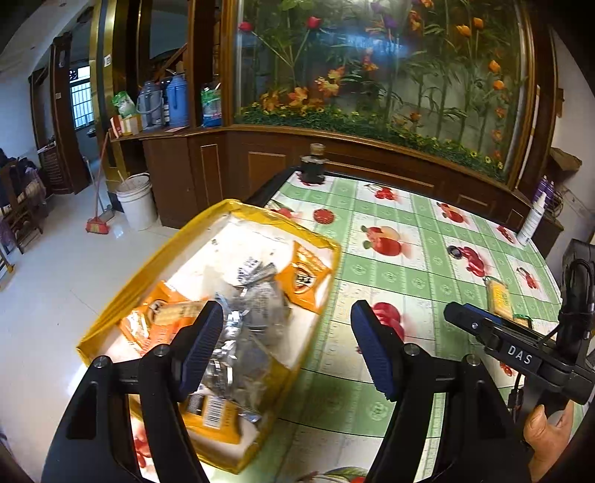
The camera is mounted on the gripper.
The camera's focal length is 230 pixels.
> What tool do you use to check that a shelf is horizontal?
A spirit level
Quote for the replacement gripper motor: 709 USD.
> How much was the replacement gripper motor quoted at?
709 USD
> Range to the spot at 205,355 in millimetres? Tell me briefly.
Close to 85 millimeters.
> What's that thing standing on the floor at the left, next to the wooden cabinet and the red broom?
It's a white plastic bucket.
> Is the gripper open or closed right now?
The gripper is open, with a clear gap between its fingers.
> how far past the spot at 325,343 is the yellow box seen at 260,218, depth-wise
(Unit: millimetres) Tell me briefly.
Approximately 103 millimeters.
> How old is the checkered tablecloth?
I can't tell its age from a photo.
